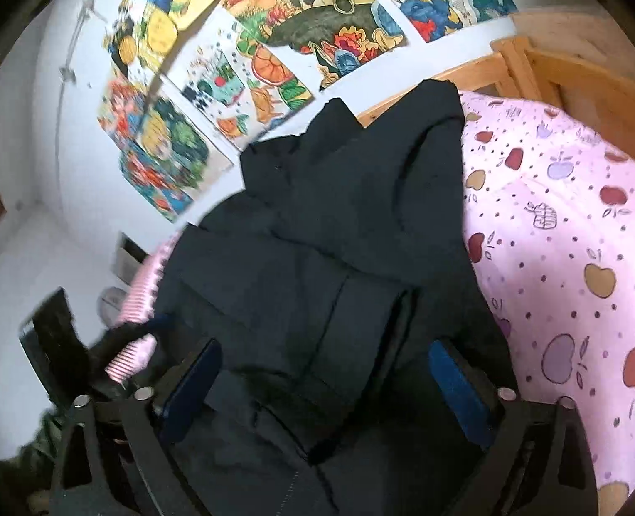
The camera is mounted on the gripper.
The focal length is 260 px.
I'd like the distance from the camera to the point at (113,174). -> 0.839 m, roughly.
What's the distance from my viewpoint to the point at (417,197)? -> The point at (417,197) sits about 0.164 m away.
How far from the camera would you say the point at (392,156) is? -> Depth: 0.182 m.
What's the z-distance of the point at (361,80) from the camera? -> I'd estimate 0.448 m.
Checking: how far is the point at (480,237) from the point at (500,258)? -> I'd say 0.019 m.
So which is further, the point at (415,102) or the point at (500,258)? -> My answer is the point at (415,102).
